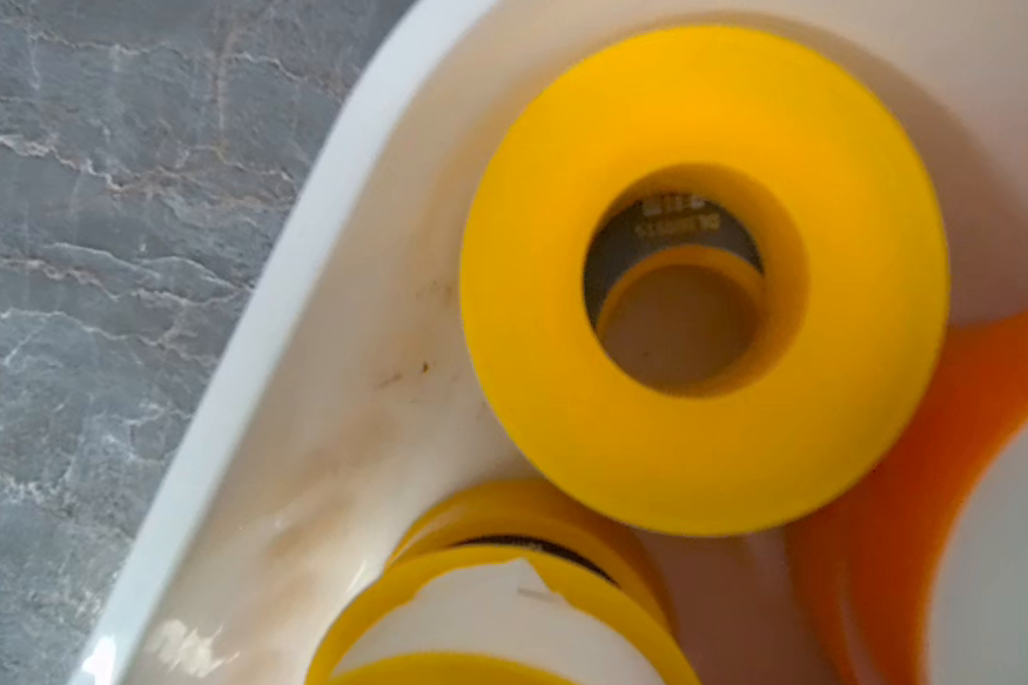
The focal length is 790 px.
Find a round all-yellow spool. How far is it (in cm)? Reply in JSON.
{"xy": [699, 172], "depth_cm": 9.8}
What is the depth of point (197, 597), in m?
0.093
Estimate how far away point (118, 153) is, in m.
0.155
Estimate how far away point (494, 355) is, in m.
0.098
